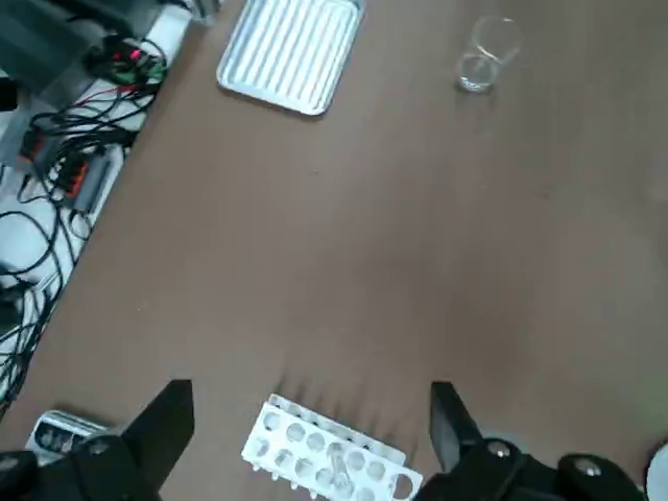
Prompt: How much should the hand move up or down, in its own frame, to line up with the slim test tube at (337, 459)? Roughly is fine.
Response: 25 centimetres down

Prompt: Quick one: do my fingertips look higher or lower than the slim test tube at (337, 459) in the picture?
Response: higher

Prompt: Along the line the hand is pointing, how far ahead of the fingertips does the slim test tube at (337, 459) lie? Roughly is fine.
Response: 32 centimetres

